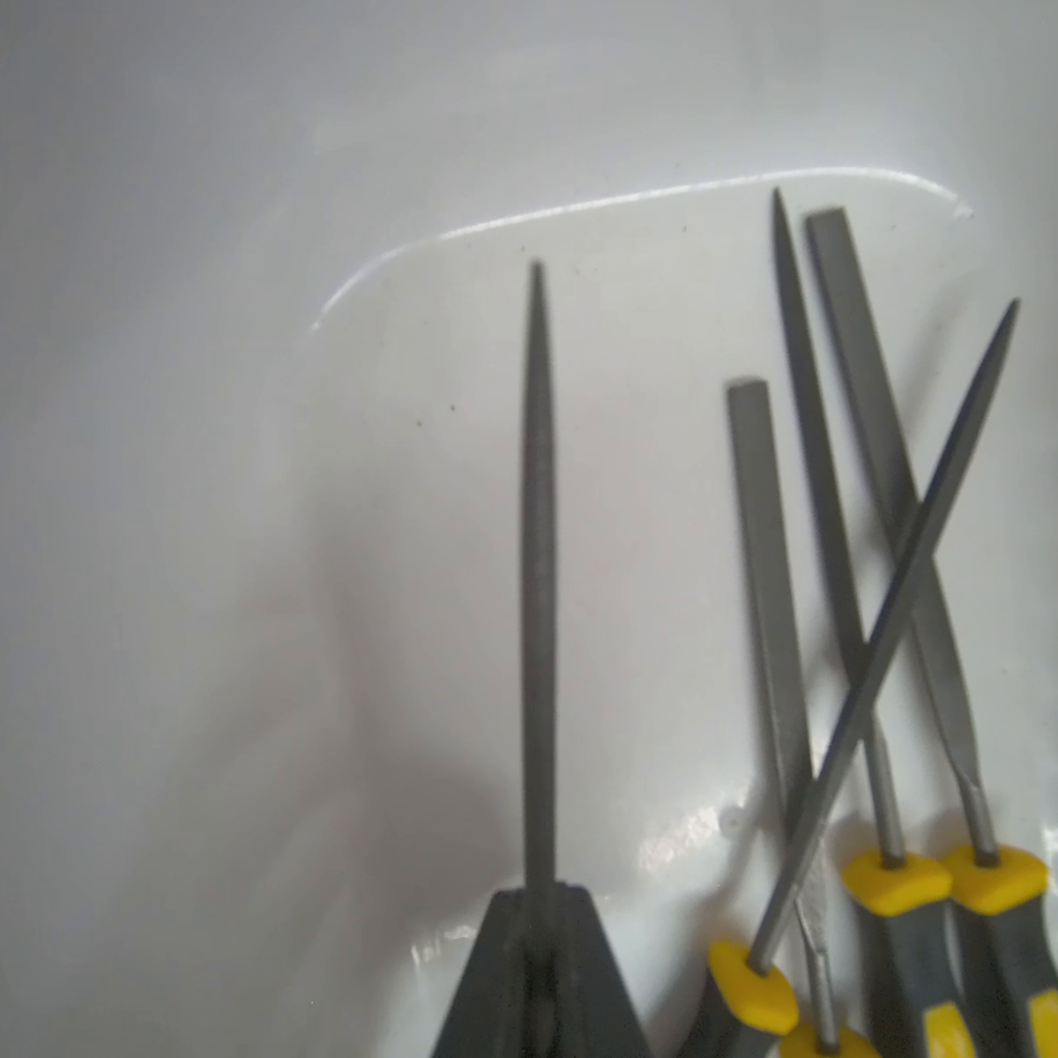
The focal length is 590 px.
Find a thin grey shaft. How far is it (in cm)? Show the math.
Location: (969, 424)
Endpoints: (754, 972), (1017, 302)
Size in pixels = sqrt((1017 - 754)^2 + (972 - 302)^2) = 720 px
True size ≈ 13.2 cm
Distance from the camera = focal length * true size / size in pixels = 590 * 13.2 / 720 = 10.8 cm
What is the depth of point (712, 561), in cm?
11.0
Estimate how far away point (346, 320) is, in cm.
9.9
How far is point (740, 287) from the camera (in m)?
0.106
